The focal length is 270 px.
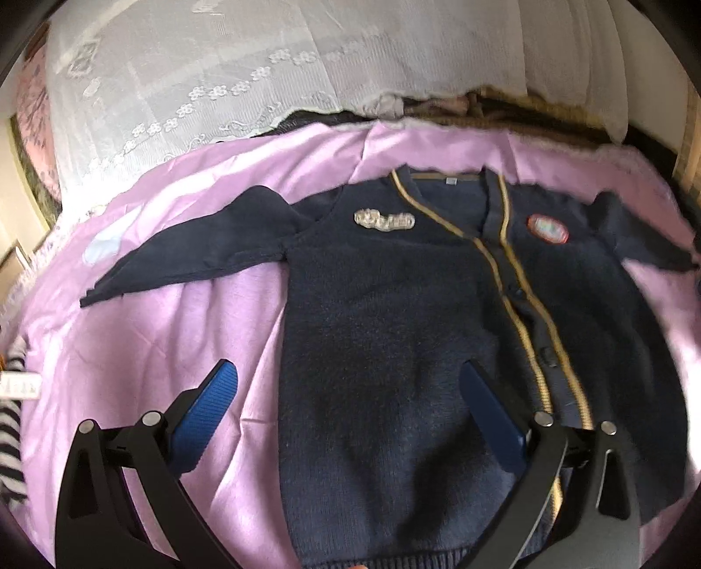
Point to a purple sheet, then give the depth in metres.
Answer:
(184,333), 0.192 metres

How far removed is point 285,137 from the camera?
1.441 feet

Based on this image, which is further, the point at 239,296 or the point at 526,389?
the point at 239,296

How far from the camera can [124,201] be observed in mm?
449

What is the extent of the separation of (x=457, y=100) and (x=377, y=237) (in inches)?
20.05

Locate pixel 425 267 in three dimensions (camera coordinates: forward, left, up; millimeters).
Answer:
(201, -59, 16)

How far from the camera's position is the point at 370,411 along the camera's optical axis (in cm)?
13.1

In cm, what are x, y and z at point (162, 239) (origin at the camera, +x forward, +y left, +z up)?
(26.3, 22.1, 5.7)

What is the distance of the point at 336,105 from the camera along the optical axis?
0.53m

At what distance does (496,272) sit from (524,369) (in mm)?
84

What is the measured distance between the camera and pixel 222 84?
462mm

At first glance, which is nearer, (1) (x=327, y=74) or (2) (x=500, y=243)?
(2) (x=500, y=243)

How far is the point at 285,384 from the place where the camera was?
0.15m

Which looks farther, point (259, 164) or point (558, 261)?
point (259, 164)

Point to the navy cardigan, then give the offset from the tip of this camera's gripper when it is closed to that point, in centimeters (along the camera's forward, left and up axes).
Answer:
(394,350), offset (2.5, -2.8, -0.3)

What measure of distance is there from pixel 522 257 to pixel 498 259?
0.092 feet

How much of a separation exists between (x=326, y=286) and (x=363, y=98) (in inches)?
20.72

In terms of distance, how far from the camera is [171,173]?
1.529 feet

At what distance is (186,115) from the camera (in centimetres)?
50.4
